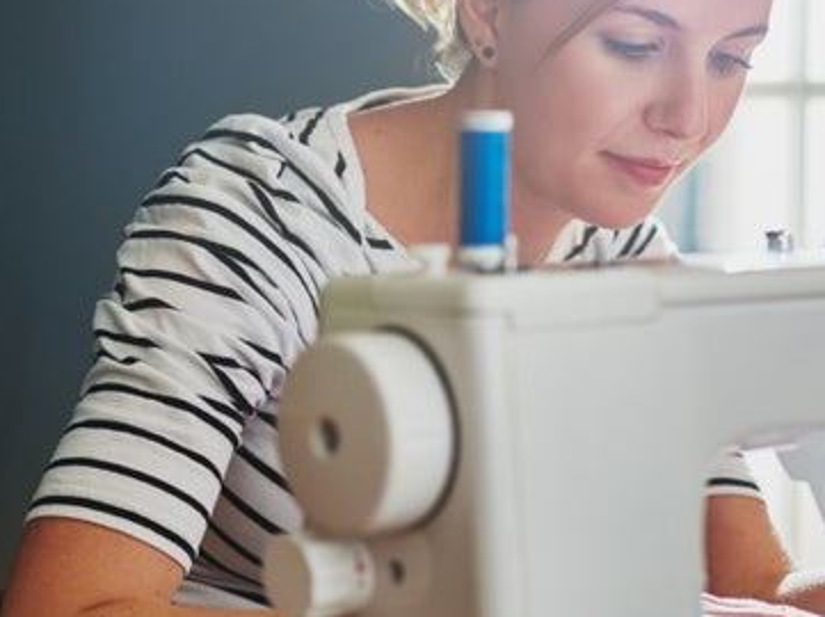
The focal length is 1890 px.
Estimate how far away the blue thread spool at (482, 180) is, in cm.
93.3
